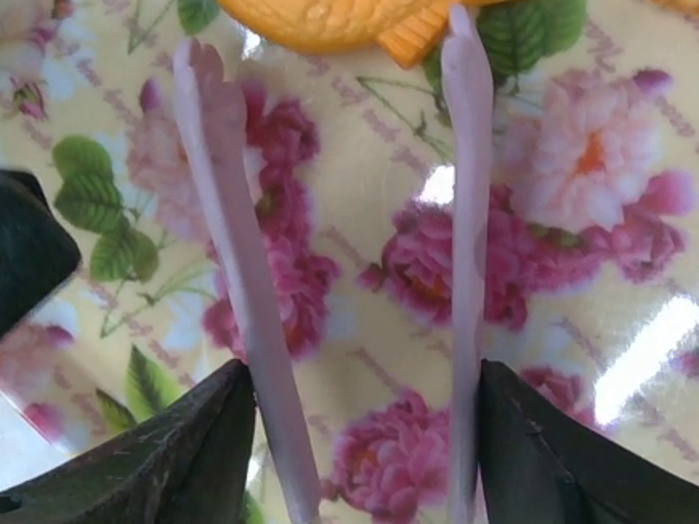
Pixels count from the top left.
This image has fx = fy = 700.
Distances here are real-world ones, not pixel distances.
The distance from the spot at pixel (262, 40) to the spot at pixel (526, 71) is 6 cm.
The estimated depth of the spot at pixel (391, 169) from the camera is 15 cm.
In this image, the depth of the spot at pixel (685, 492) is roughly 8 cm.
